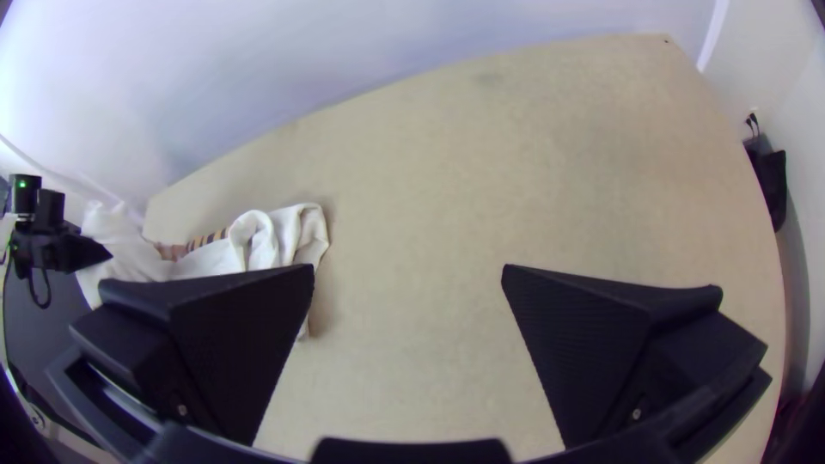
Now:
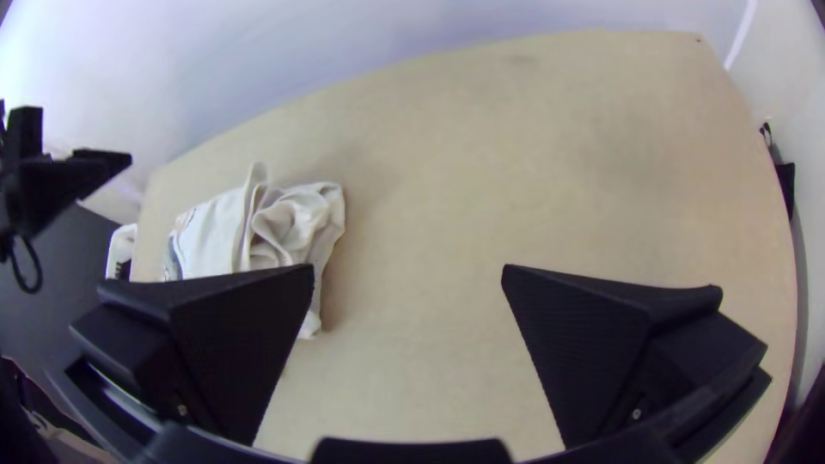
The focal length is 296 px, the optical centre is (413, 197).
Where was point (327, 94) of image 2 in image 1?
[312, 118]
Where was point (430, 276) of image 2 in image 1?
[407, 282]
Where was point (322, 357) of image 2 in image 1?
[315, 362]
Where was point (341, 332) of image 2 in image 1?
[330, 337]
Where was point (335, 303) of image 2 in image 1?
[323, 311]
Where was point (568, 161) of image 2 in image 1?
[532, 170]
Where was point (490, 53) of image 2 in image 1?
[459, 72]
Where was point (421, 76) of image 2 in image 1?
[396, 97]
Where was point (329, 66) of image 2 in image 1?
[313, 90]
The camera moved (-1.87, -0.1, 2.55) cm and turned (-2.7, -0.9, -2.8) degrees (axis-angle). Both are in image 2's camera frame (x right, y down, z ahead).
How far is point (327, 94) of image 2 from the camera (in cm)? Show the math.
Same point in image 1: (312, 118)
Lens distortion: small
Corrected for the turn = (312, 118) rotated by (2.7, 0.9, 2.8) degrees = (320, 99)
Shift in x = 320 - 327 = -7 px, too small to triangulate
Depth by eye: about 37.7 cm
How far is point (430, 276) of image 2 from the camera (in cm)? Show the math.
Same point in image 1: (407, 282)
Lens distortion: small
Corrected for the turn = (407, 282) rotated by (2.7, 0.9, 2.8) degrees = (408, 267)
Shift in x = 408 - 430 = -22 px
Pixels from centre = 408 - 413 = -5 px
Depth = (focal length * move right - pixels from centre * move ahead) / shift = (296 * (-1.87) - (-5) * 2.55) / (-22) = (-553.52 - (-12.75)) / (-22) = -540.77 / (-22) = 24.6 cm
